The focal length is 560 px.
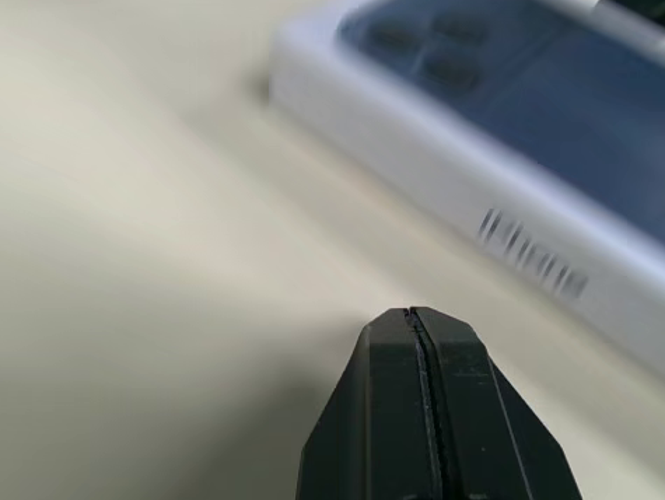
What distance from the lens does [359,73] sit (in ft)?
0.388

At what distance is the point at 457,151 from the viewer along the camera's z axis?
11.0cm

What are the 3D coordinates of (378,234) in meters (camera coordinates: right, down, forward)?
(0.010, -0.003, 0.119)

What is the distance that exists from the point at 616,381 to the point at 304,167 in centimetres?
8.1

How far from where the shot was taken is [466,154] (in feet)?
0.359

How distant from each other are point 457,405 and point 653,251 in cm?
6.1

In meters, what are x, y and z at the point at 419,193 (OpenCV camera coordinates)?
(0.019, -0.012, 0.121)

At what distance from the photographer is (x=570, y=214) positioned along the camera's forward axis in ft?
0.334

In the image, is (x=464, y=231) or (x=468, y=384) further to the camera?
(x=464, y=231)

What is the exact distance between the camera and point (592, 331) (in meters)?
0.110

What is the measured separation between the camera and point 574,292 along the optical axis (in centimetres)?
10.7

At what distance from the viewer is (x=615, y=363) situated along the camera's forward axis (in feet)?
0.352

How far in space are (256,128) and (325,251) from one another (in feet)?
0.125

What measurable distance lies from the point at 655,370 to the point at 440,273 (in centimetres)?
4.7

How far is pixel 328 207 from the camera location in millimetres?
122

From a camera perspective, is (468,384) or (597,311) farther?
(597,311)

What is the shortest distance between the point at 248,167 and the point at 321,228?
0.023 metres

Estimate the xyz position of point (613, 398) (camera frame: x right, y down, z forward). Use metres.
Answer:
(0.055, 0.029, 0.103)

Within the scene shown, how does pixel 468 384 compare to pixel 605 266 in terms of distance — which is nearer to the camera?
pixel 468 384

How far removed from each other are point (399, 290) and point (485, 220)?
0.023 metres

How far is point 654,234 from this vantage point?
10.2cm
